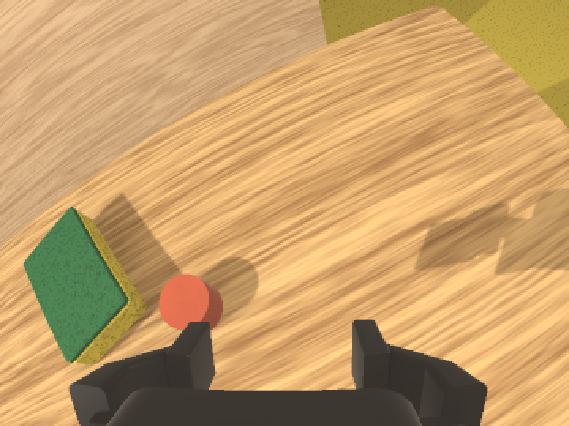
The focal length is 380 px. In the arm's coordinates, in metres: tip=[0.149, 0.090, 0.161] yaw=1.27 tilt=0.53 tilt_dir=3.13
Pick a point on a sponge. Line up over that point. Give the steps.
Sponge: at (82, 289)
Going straight down, the gripper lands at: (316, 359)
Gap right in the image ≈ -0.160 m
Gap up in the image ≈ 0.044 m
Image right, in the arm's axes = (cos(yaw), sin(yaw)) = (cos(1.27), sin(1.27)) = (0.296, 0.955)
Image up, in the arm's axes = (-sin(yaw), cos(yaw)) = (-0.955, 0.296)
Move = gap right · image right + gap up · image up = -0.160 · (0.296, 0.955) + 0.044 · (-0.955, 0.296) = (-0.089, -0.140) m
Target = tip + move = (0.149, 0.090) + (-0.089, -0.140) = (0.060, -0.050) m
Distance to move = √((-0.089)² + (-0.140)²) = 0.166 m
Lined up already (within 0.02 m)? 0.166 ≥ 0.02, so no
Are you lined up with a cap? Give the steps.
Cap: at (190, 302)
Going straight down, the gripper lands at: (316, 359)
Gap right in the image ≈ -0.074 m
Gap up in the image ≈ 0.035 m
Image right, in the arm's axes = (cos(yaw), sin(yaw)) = (cos(1.27), sin(1.27)) = (0.296, 0.955)
Image up, in the arm's axes = (-sin(yaw), cos(yaw)) = (-0.955, 0.296)
Move = gap right · image right + gap up · image up = -0.074 · (0.296, 0.955) + 0.035 · (-0.955, 0.296) = (-0.055, -0.060) m
Target = tip + move = (0.149, 0.090) + (-0.055, -0.060) = (0.094, 0.030) m
Distance to move = √((-0.055)² + (-0.060)²) = 0.081 m
Lined up (within 0.02 m)? 0.081 ≥ 0.02, so no
